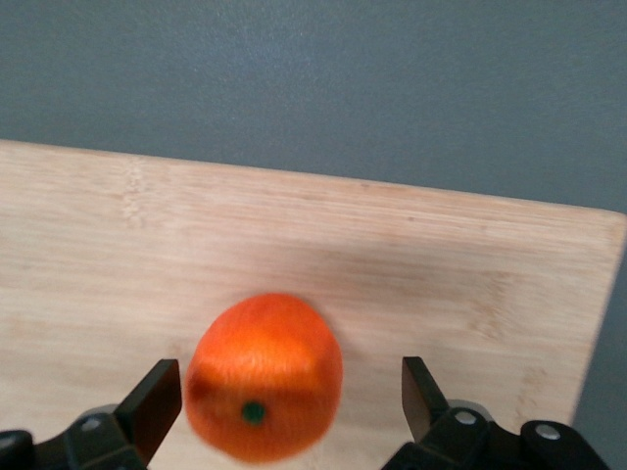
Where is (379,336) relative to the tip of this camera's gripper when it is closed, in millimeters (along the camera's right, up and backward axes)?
(43, 12, -30)

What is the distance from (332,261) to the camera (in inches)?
7.34

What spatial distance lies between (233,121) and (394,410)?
0.172 meters

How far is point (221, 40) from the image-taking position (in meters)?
0.179

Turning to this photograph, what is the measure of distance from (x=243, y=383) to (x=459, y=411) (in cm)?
7.7

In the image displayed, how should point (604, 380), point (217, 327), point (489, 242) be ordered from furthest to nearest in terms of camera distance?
point (604, 380), point (489, 242), point (217, 327)

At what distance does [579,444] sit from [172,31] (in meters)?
0.217

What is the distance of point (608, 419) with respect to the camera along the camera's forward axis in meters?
0.217

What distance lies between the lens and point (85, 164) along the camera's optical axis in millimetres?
180

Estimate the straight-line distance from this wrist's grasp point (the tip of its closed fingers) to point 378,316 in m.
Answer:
0.055

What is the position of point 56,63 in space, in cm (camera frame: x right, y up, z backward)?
(-12.6, 8.5, -18.2)

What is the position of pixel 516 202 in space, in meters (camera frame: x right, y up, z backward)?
(0.096, 0.018, -0.181)

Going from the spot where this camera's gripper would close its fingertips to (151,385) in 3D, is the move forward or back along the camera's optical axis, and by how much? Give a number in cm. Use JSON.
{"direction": "back", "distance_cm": 3.7}

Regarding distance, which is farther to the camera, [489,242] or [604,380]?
[604,380]

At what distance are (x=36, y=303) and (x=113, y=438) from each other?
0.137 m

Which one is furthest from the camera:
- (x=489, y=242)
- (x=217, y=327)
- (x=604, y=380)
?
(x=604, y=380)

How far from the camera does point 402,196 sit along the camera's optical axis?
0.180 metres

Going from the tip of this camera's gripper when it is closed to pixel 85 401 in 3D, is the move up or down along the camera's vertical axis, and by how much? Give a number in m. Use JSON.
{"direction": "down", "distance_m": 0.028}

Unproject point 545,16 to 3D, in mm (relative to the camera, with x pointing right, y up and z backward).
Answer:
(105, 103, -173)

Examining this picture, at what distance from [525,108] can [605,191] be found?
0.060 metres

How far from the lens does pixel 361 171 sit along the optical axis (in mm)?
190

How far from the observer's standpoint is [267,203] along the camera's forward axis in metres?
0.181

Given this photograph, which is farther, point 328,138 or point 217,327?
point 328,138

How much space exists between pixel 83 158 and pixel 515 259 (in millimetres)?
214

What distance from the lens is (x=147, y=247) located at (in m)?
0.188

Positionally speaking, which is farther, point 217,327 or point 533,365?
point 533,365

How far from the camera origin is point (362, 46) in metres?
0.178
